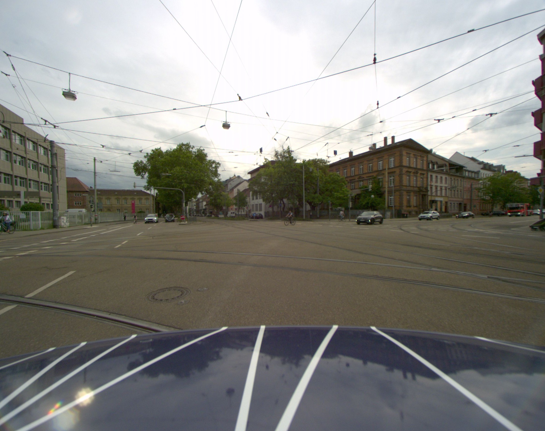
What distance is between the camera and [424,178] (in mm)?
51458

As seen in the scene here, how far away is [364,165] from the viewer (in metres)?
57.5

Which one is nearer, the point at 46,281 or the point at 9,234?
the point at 46,281

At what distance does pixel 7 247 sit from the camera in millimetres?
10331

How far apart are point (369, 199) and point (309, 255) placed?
147 ft

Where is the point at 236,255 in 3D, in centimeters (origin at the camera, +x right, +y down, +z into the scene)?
(-140, 154, 809)

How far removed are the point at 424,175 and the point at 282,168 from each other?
115ft

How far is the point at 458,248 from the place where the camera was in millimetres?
8907

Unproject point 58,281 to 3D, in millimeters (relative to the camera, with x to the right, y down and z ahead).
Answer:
(-5355, 1654, 5101)

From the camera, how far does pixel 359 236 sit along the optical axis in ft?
42.4

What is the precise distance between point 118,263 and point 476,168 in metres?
97.5

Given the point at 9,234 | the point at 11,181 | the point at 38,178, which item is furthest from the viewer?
the point at 38,178

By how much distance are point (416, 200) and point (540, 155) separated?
101 ft

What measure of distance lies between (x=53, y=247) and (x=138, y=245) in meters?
4.05

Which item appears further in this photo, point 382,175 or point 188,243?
point 382,175

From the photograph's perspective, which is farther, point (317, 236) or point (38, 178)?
point (38, 178)

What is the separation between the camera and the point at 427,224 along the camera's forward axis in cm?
2251

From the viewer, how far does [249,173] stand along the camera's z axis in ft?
240

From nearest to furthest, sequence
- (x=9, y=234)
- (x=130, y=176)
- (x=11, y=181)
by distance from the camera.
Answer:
(x=9, y=234) → (x=130, y=176) → (x=11, y=181)

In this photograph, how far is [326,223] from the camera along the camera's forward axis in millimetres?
24660

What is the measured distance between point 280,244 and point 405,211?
44520 millimetres

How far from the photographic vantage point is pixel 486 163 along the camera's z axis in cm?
7446

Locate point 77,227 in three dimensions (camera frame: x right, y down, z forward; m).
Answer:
(-23.90, 1.47, 25.10)
